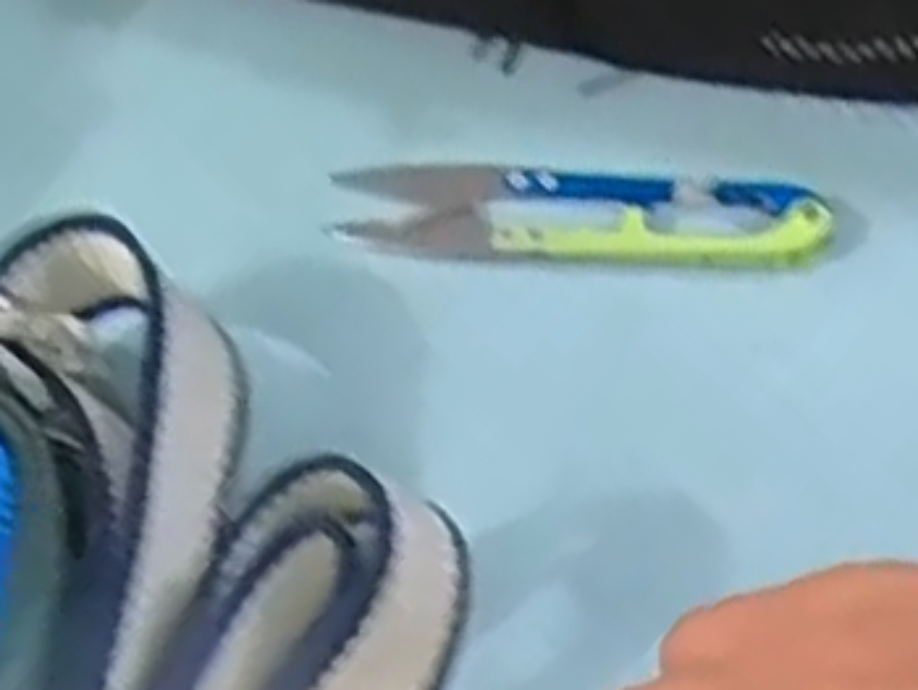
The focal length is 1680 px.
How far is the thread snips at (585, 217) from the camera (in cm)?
40.4
